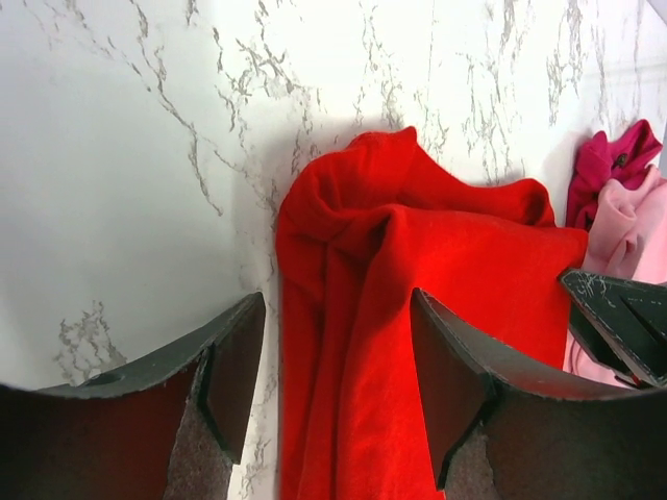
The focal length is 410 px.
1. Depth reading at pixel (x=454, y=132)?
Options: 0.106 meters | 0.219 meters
0.219 meters
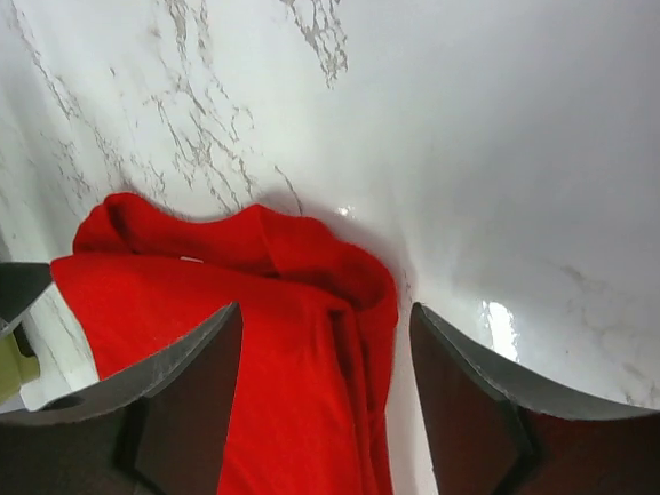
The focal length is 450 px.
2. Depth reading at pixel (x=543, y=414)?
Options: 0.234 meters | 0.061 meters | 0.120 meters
0.061 meters
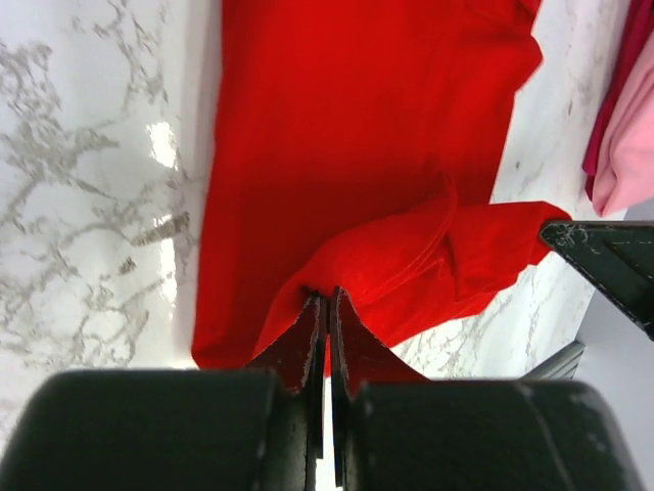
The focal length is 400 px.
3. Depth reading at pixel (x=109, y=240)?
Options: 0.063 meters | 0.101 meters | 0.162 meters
0.162 meters
